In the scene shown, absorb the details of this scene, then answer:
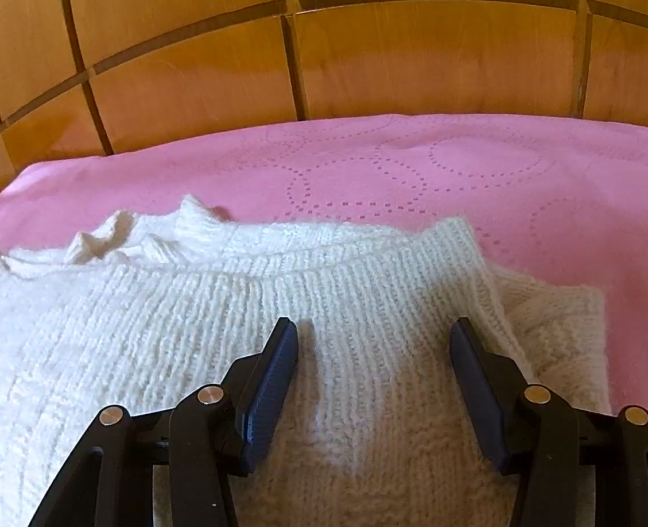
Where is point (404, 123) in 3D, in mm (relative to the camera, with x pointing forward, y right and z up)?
(369, 88, 157)

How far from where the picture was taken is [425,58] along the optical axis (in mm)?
366

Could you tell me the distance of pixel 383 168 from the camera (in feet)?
0.940

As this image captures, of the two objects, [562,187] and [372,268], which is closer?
[372,268]

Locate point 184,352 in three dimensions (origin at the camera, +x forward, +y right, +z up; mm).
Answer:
(132, -56, -36)

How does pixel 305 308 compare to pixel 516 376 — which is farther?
pixel 305 308

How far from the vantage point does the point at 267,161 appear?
33.5 centimetres

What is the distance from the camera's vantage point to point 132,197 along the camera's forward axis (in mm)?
330

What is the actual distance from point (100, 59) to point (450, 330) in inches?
24.11

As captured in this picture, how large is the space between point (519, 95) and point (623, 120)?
17.8 cm

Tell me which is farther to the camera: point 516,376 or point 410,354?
point 410,354

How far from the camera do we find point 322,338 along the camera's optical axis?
0.412 ft

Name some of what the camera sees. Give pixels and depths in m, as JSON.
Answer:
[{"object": "wooden panelled wardrobe", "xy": [404, 0], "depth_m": 0.324}]

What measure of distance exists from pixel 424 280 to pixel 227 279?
3.44 inches

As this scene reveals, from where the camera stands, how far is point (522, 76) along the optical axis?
1.146ft

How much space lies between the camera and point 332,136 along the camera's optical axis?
14.23 inches

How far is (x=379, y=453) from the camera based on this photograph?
9.5 centimetres

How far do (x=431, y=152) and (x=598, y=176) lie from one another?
14.9 cm
